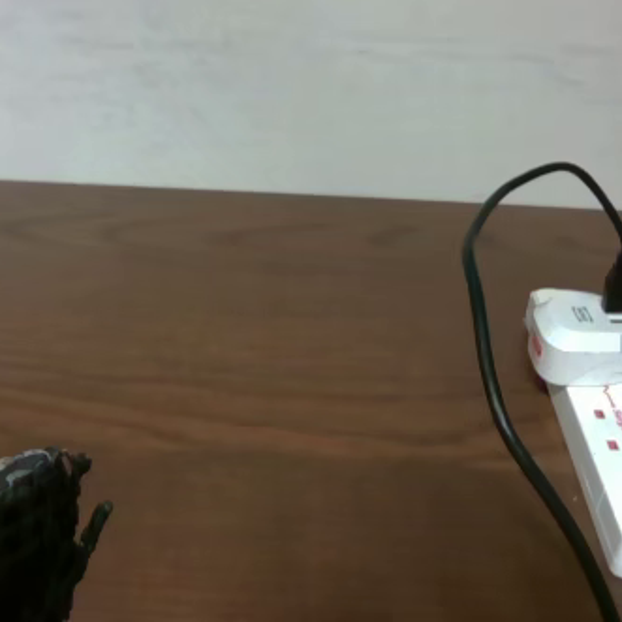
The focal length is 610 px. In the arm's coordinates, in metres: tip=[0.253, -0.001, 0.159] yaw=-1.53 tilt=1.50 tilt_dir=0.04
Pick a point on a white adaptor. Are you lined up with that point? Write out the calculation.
White adaptor: at (592, 348)
Spot straight below the gripper: below the picture
Error right in the picture ≈ 0.123 m
Error up in the picture ≈ 0.208 m
Picture right, in the arm's axes = (cos(yaw), sin(yaw)) = (cos(-1.53), sin(-1.53)) = (0.041, -0.999)
Picture up, in the arm's axes = (-sin(yaw), cos(yaw)) = (0.999, 0.041)
Move = error right × picture right + error up × picture up = 0.123 × (0.041, -0.999) + 0.208 × (0.999, 0.041) = (0.213, -0.114) m
Goal = tip + move = (0.253, -0.001) + (0.213, -0.114) = (0.466, -0.115) m
Distance to move = √(0.213² + (-0.114)²) = 0.242 m
Lined up (within 0.02 m)? 0.242 ≥ 0.02, so no
